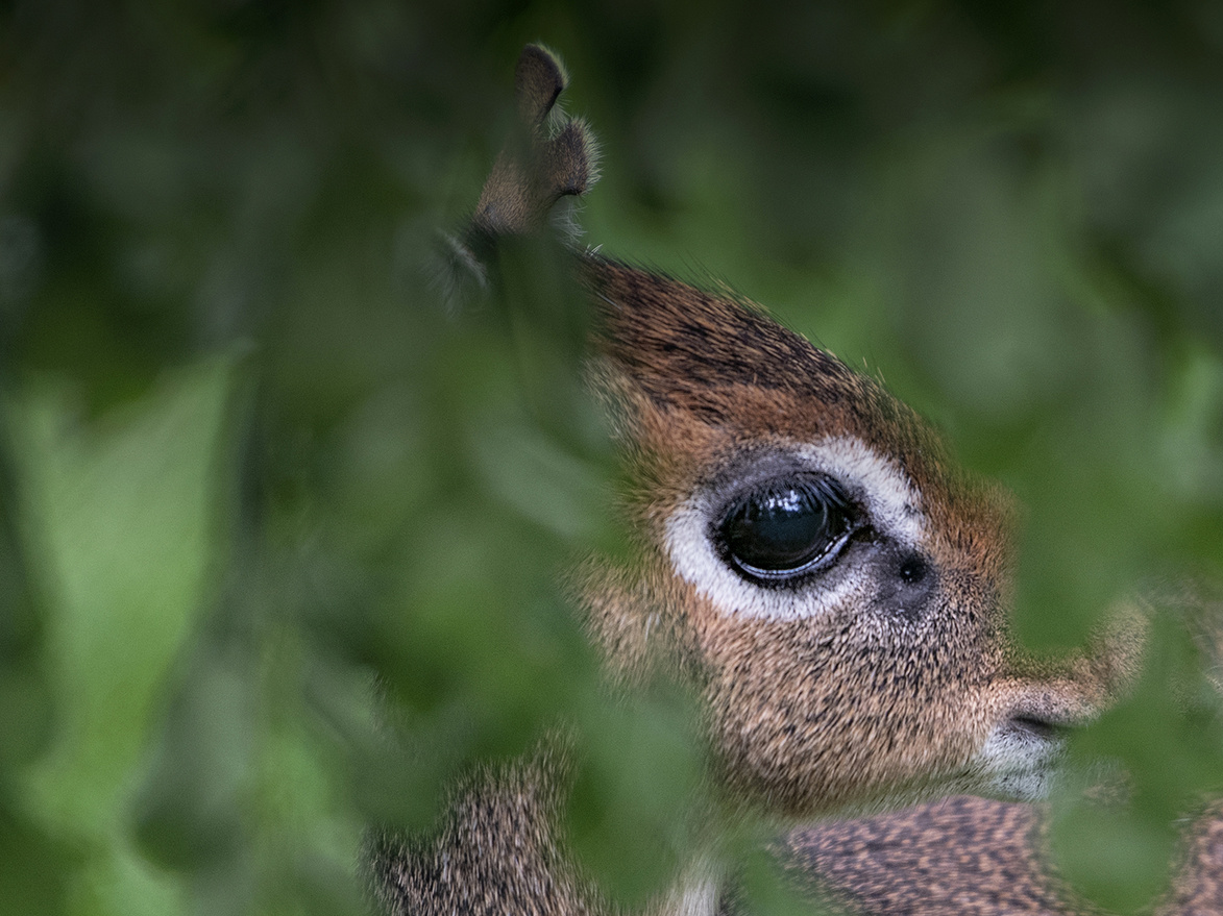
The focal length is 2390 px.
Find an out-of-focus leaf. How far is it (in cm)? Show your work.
Position in the image: (1157, 778)
Endpoints: (1093, 907), (1198, 650)
Size in the image = √((1198 − 1093)² + (907 − 650)²) = 278 px
Actual size ≈ 4.0 cm
Depth = focal length × actual size / size in the image = 2390 × 4.0 / 278 = 34.4 cm
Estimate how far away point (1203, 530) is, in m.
0.327
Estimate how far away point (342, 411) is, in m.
0.304
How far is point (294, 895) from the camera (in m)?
0.336
